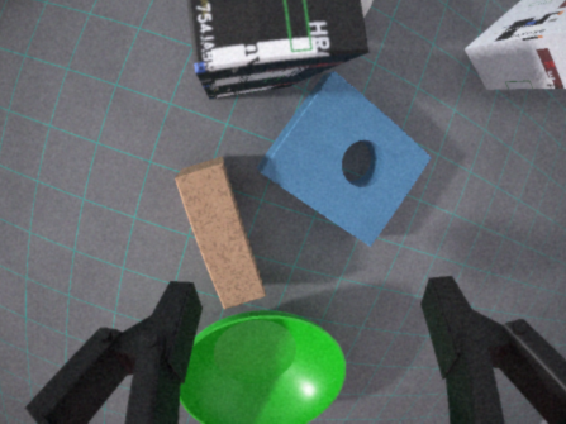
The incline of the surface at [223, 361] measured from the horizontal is 1 degree.
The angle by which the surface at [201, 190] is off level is 0 degrees.
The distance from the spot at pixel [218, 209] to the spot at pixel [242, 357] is 0.098 m.
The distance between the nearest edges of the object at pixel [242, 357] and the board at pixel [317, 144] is 0.047 m.
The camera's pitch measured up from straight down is 19 degrees.
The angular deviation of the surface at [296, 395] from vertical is 39 degrees.
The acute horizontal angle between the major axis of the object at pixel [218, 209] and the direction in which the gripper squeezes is 77 degrees.
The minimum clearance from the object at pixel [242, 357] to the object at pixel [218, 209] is 0.005 m.
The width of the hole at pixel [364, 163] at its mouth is 0.022 m.
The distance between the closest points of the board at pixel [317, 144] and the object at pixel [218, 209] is 0.014 m.
